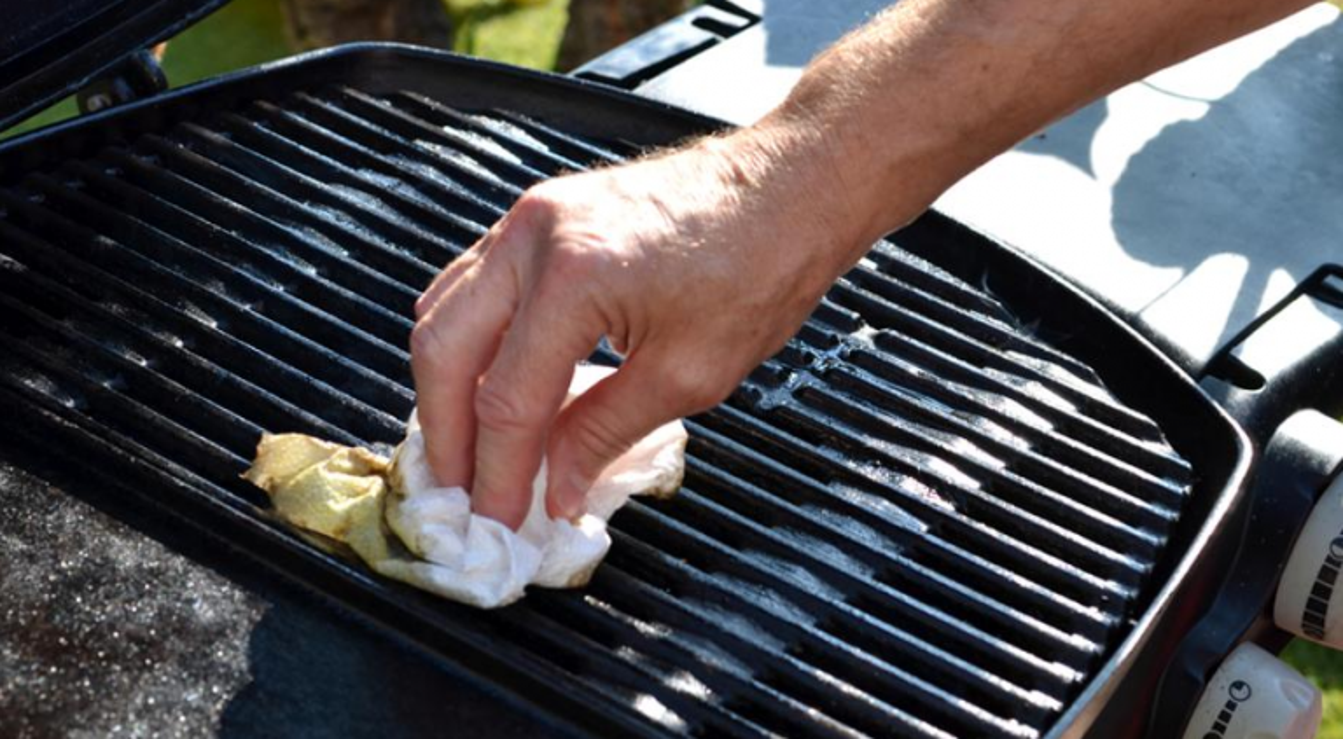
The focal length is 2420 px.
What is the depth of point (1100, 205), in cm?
112.0
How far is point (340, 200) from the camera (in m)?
1.070
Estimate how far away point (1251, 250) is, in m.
1.084
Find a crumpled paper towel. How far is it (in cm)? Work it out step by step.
Location: (446, 519)
Endpoints: (247, 477), (674, 491)
Apparent span = sqrt((674 - 247)**2 + (491 - 477)**2) = 427 px
True span ~ 15.5 cm
Depth = focal length * true span / apparent span = 2420 * 15.5 / 427 = 87.8 cm
